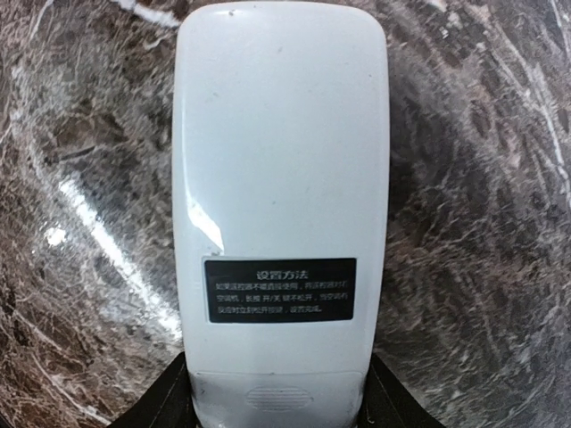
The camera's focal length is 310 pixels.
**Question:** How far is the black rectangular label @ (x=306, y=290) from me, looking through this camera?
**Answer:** 7.2 cm.

